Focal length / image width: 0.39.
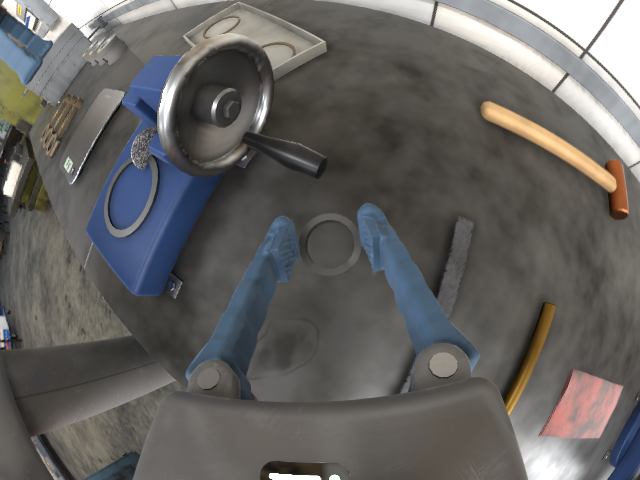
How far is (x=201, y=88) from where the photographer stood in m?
0.14

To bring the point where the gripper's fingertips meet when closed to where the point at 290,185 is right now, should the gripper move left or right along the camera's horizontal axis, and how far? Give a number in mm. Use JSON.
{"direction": "left", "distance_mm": 36}

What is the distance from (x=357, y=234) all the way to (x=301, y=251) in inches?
1.67

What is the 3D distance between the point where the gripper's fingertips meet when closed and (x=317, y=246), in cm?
6.3

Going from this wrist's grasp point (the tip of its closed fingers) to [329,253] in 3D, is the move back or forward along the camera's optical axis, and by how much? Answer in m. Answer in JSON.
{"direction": "forward", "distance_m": 0.058}

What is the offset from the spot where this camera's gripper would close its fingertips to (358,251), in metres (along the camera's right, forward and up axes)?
(0.022, -0.002, -0.015)

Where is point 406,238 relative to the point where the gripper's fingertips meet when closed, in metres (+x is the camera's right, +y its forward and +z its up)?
(0.077, 0.051, -0.005)

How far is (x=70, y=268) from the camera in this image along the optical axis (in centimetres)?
136.9

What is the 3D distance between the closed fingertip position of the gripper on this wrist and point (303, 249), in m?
0.02

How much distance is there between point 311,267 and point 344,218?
0.04 metres

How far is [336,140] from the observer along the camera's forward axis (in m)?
0.26

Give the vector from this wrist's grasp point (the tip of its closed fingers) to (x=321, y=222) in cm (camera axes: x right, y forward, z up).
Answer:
(-0.4, 0.8, 0.7)

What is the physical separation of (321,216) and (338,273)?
44mm

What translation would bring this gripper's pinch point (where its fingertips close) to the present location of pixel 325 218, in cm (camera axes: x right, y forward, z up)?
(-0.2, 0.5, 1.0)

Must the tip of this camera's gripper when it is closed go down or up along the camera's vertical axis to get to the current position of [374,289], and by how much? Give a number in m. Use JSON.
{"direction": "down", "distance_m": 0.052}

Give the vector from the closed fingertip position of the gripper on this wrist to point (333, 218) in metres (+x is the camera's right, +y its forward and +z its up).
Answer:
(0.004, 0.005, 0.010)

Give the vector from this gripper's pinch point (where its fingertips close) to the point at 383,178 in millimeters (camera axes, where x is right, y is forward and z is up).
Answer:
(59, 64, 56)

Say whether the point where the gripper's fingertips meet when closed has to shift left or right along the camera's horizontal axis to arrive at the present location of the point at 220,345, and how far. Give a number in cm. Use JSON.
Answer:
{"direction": "left", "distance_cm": 4.5}

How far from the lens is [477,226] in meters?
0.22

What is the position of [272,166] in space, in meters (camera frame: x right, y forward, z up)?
(-0.052, 0.259, 0.081)
